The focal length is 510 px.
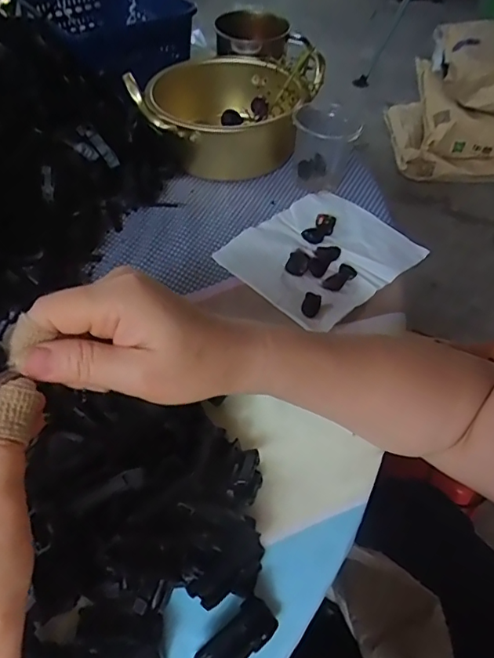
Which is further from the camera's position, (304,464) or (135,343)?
(304,464)

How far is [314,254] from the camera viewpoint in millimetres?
483

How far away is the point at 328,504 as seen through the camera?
1.116 ft

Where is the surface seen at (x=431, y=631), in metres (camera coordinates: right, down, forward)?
(0.164, 0.269, 0.453)

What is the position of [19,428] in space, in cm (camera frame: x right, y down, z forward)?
(-9.5, 4.1, 21.2)

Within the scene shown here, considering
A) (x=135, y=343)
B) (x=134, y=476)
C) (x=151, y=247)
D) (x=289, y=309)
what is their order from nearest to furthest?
(x=135, y=343) < (x=134, y=476) < (x=289, y=309) < (x=151, y=247)

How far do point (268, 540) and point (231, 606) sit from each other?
0.145 feet

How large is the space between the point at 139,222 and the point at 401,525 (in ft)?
1.535

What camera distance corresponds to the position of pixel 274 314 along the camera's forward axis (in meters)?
0.444

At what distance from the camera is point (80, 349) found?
22.7 cm

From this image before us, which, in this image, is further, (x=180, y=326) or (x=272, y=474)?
(x=272, y=474)

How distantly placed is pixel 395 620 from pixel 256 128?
50.5cm

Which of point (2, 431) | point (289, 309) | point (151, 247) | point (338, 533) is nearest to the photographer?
point (2, 431)

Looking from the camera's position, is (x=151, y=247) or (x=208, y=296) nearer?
(x=208, y=296)

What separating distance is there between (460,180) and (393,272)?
184.0cm

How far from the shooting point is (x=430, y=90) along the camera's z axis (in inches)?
79.86

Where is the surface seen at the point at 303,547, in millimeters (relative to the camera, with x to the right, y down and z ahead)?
(36, 139, 325)

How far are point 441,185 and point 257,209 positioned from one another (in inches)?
72.02

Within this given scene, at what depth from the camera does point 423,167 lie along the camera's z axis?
6.536ft

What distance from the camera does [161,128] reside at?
53.0 cm

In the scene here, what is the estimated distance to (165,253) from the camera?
0.499 metres

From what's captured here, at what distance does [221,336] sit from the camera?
249 mm

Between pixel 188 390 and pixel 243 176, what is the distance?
0.410 metres
